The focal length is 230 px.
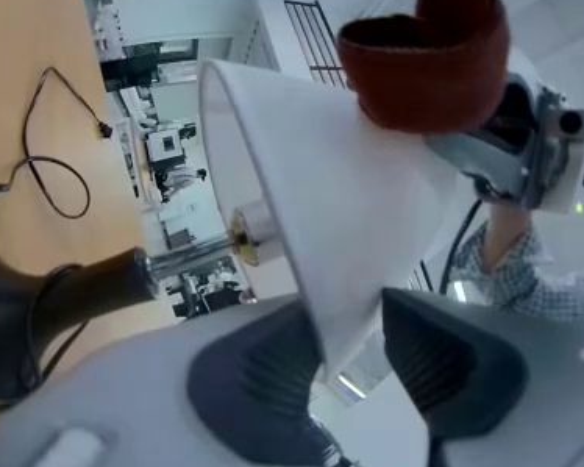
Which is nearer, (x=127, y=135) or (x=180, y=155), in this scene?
(x=127, y=135)

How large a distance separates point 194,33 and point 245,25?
0.902 m

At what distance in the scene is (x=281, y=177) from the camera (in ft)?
0.284

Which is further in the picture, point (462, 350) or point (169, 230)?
point (169, 230)

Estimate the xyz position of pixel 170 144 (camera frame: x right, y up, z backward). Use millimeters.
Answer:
(-1535, 1023, -2697)

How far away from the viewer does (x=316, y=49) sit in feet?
9.742

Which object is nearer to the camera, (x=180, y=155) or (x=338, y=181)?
(x=338, y=181)

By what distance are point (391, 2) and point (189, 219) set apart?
21.180 feet

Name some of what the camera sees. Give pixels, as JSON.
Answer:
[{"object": "thin black cable", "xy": [52, 158]}, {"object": "cloth", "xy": [436, 61]}]

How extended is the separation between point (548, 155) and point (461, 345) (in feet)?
0.517

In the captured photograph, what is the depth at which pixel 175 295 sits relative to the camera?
7.667ft

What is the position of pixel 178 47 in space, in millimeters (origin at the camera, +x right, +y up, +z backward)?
(-2195, 3109, -3258)

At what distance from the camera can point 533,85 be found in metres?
0.087

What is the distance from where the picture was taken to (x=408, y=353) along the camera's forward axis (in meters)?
0.095

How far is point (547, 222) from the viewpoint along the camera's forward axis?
2308mm

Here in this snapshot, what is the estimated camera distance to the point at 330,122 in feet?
0.322

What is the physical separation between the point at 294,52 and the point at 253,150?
3669 mm

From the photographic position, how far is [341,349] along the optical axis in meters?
0.113
